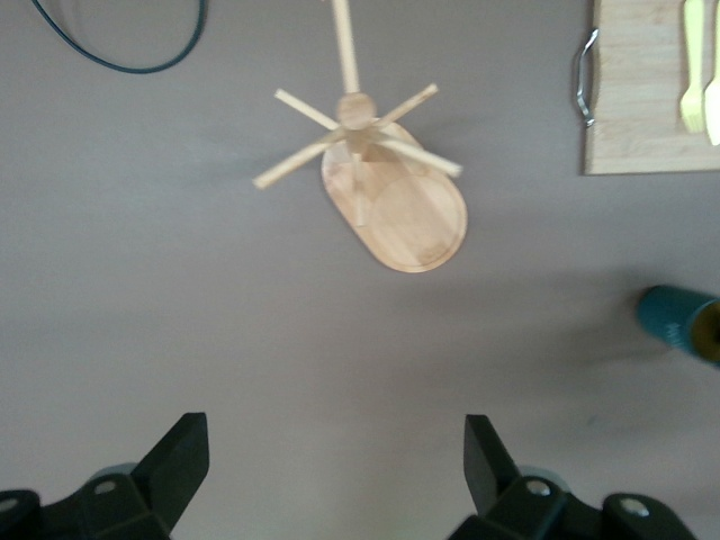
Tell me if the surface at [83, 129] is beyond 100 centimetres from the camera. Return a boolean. false
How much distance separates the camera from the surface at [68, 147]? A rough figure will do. 56 centimetres
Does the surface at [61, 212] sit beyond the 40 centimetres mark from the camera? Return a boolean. true
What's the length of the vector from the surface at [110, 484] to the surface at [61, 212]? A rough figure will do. 59 centimetres
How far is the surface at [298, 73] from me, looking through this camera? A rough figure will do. 55 centimetres
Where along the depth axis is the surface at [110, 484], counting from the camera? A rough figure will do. 10 centimetres
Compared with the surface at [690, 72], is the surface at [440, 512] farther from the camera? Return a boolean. true
